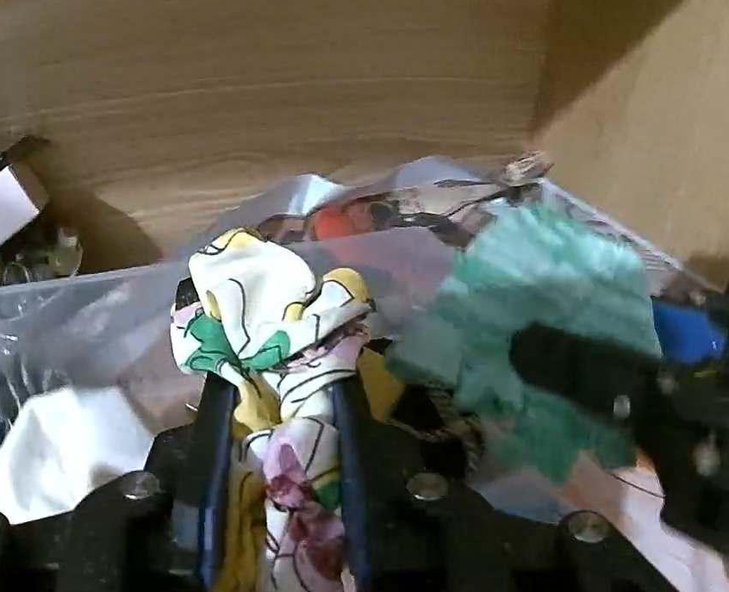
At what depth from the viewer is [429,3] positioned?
355 millimetres

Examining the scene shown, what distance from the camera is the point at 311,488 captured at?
10.2 cm

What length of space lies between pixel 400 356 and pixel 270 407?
0.157 feet

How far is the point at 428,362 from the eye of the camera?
145 mm

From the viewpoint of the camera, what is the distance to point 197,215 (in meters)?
0.38

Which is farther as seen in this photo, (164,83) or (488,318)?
(164,83)

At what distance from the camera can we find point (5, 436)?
165 millimetres

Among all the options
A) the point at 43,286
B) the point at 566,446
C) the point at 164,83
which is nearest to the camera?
the point at 566,446

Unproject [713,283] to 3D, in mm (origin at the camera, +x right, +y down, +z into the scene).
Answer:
(269, -4, 342)

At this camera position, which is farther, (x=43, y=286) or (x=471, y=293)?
(x=43, y=286)

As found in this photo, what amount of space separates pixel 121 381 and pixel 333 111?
24.3 centimetres

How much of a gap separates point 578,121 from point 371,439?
41.7 centimetres

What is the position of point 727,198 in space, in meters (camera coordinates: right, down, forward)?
(0.268, -0.062, 0.315)

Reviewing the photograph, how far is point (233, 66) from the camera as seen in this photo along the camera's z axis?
1.051 ft

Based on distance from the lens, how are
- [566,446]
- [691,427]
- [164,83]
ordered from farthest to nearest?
[164,83] → [566,446] → [691,427]

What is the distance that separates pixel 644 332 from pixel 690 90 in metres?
0.29

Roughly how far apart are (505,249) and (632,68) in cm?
31.9

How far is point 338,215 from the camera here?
432mm

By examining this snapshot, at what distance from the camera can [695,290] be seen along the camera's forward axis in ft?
1.16

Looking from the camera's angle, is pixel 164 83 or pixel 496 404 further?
pixel 164 83

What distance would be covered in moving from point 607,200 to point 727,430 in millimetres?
375

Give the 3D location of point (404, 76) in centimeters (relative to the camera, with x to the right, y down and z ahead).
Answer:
(3.5, -16.9, 38.6)

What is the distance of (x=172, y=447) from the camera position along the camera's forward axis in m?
0.10
